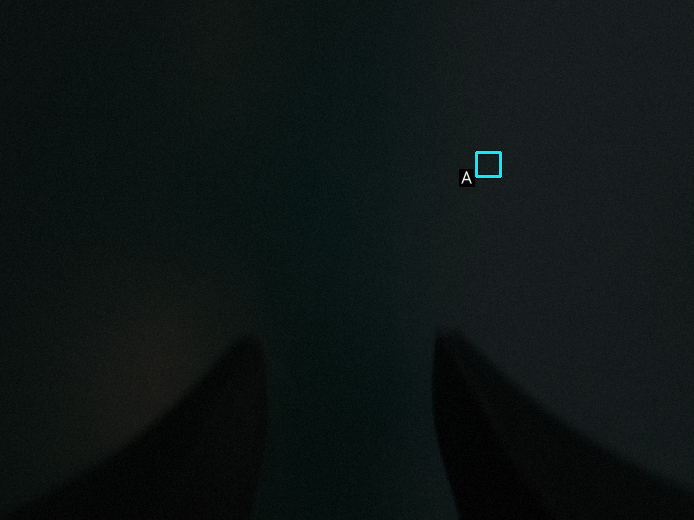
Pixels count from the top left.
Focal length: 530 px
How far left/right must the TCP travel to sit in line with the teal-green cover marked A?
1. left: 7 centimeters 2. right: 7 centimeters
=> 2. right: 7 centimeters
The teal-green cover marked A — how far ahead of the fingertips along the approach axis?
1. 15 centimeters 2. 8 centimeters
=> 1. 15 centimeters
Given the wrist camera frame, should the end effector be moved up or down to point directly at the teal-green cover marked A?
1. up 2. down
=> 1. up
